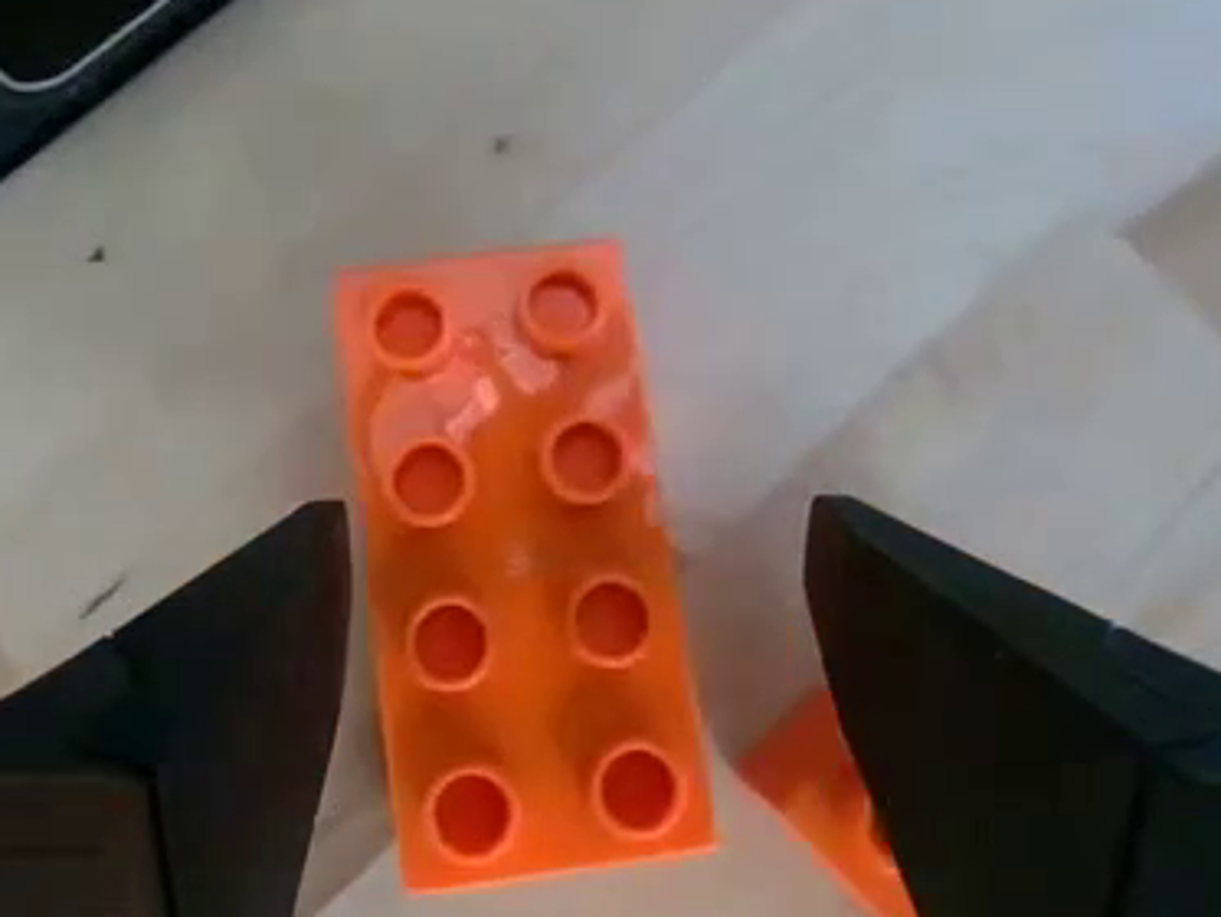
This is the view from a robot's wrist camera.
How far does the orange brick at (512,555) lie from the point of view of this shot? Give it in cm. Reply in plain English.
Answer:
The distance between the lens and the orange brick at (512,555) is 10.7 cm.
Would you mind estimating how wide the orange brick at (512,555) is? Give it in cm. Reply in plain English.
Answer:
Edge to edge, the orange brick at (512,555) spans 3.1 cm.
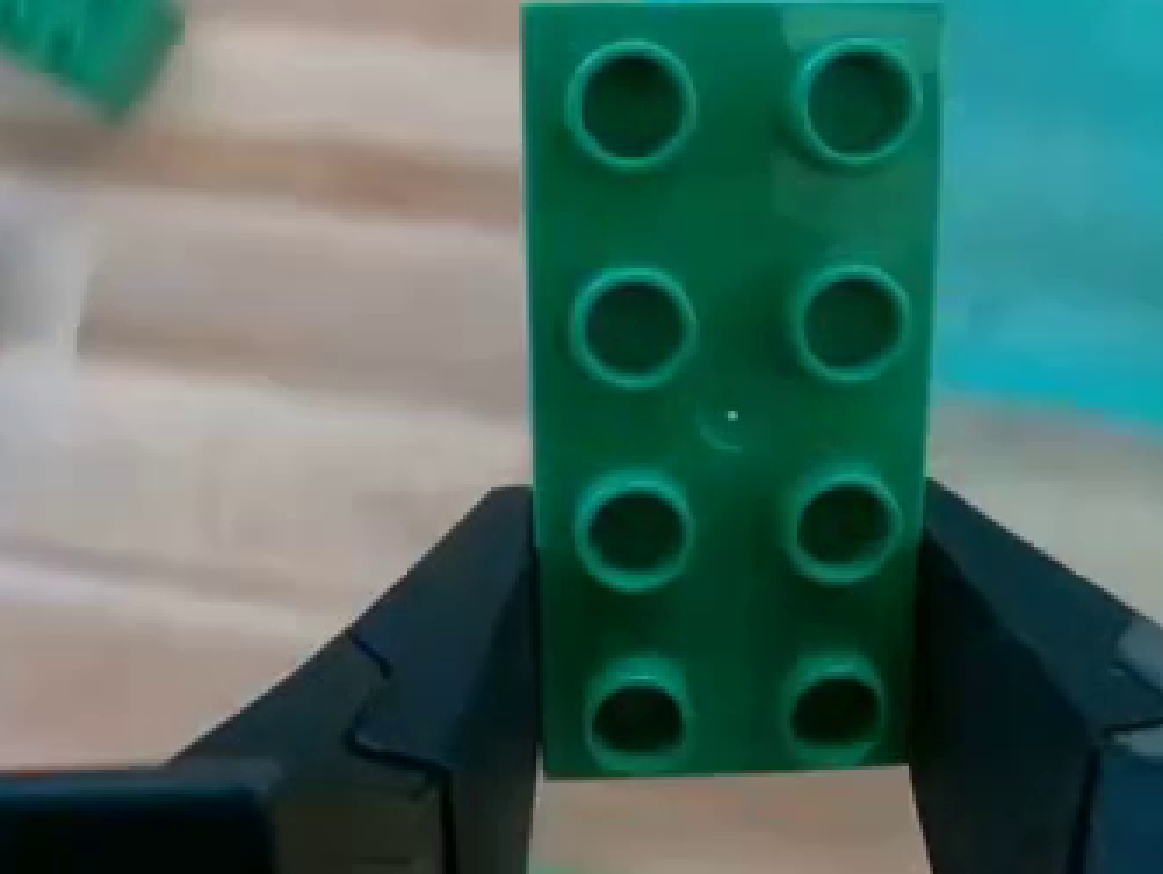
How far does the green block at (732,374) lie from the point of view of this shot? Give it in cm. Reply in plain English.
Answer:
The distance between the lens and the green block at (732,374) is 8.7 cm.
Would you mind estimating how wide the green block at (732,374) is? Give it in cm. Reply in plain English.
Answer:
Edge to edge, the green block at (732,374) spans 3.0 cm.
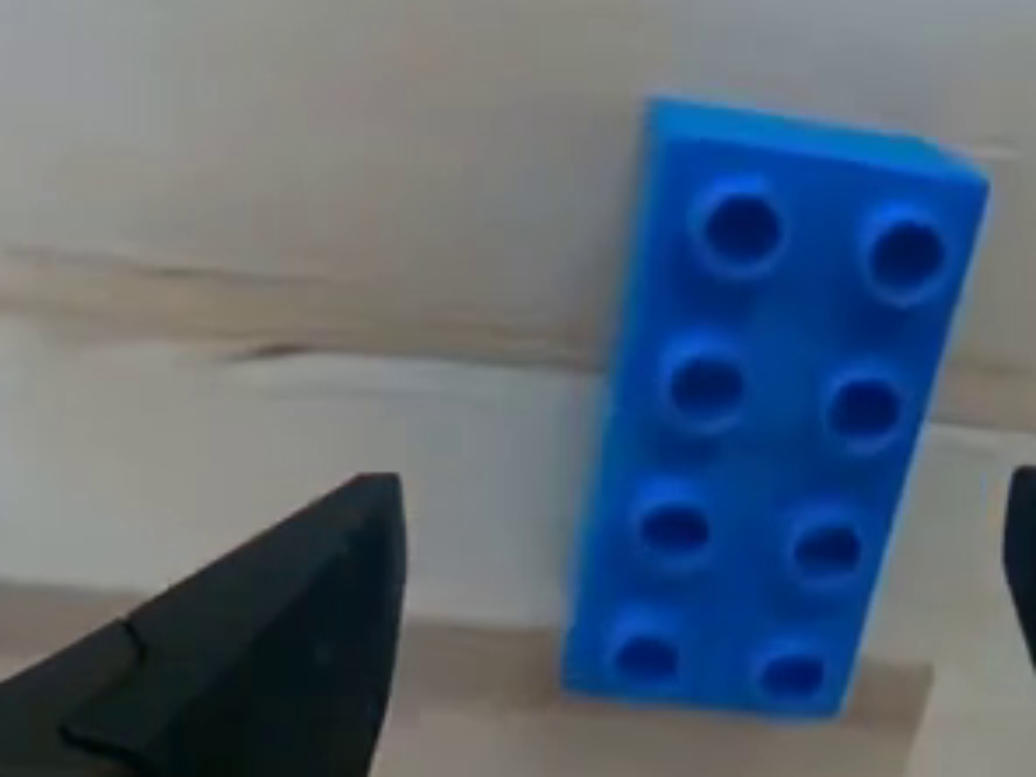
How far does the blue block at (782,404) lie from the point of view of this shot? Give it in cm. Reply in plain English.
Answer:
The distance between the lens and the blue block at (782,404) is 12.8 cm.
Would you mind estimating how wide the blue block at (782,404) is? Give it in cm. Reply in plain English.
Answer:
Edge to edge, the blue block at (782,404) spans 3.6 cm.
